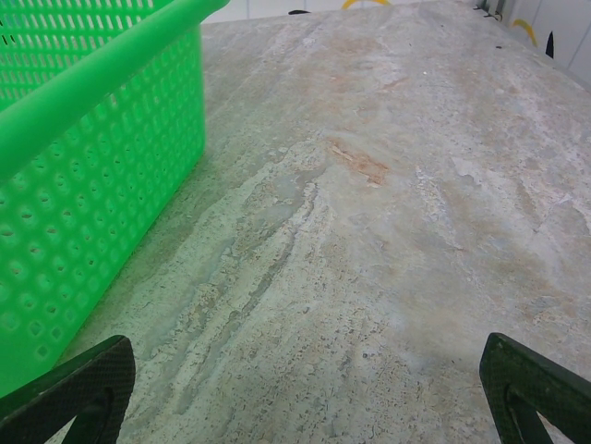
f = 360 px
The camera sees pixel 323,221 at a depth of 18.7 cm.
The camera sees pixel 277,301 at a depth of 15.6 cm.
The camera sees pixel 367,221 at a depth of 18.5 cm.
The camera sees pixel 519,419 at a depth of 8.0 cm.
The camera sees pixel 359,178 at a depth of 20.9 cm.
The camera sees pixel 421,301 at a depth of 15.1 cm.
